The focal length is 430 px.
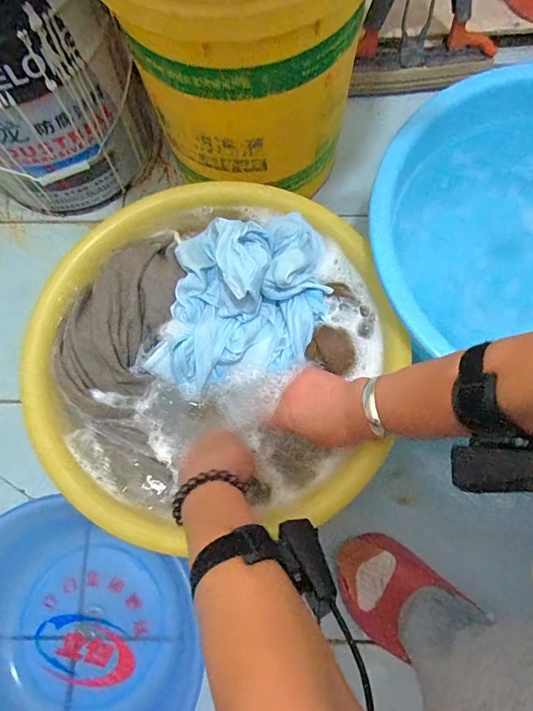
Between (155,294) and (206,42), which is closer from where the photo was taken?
(206,42)

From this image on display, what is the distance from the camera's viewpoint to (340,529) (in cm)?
56.7

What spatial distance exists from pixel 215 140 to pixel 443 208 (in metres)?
0.30

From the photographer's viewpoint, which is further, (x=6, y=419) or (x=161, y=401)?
(x=6, y=419)

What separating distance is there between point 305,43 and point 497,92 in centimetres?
28.0

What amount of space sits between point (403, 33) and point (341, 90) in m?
0.13

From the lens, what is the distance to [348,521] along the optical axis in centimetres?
57.0

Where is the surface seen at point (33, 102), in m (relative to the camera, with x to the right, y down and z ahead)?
(-0.278, -0.301, 0.515)

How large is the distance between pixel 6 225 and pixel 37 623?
58.8 cm

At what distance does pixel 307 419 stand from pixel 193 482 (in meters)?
0.14

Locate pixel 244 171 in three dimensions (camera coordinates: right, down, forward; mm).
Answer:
(-29, -249, 584)

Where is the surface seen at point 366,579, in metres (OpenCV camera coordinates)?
(0.119, 0.265, 0.513)

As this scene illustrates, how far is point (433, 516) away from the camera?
0.56m

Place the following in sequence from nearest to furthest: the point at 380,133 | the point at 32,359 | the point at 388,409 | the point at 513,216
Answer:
the point at 388,409 < the point at 32,359 < the point at 513,216 < the point at 380,133

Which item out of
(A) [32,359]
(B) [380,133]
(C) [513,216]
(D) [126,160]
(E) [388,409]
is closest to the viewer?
(E) [388,409]

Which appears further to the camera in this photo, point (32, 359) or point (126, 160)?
point (126, 160)

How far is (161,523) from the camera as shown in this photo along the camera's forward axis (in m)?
0.45

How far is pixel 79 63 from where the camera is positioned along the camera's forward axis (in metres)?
0.52

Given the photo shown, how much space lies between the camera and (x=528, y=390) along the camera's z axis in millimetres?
282

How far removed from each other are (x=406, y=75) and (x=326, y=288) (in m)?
0.48

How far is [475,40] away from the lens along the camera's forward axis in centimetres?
70.7

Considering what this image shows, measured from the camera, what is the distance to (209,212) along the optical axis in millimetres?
555

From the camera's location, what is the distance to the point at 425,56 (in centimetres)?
72.0
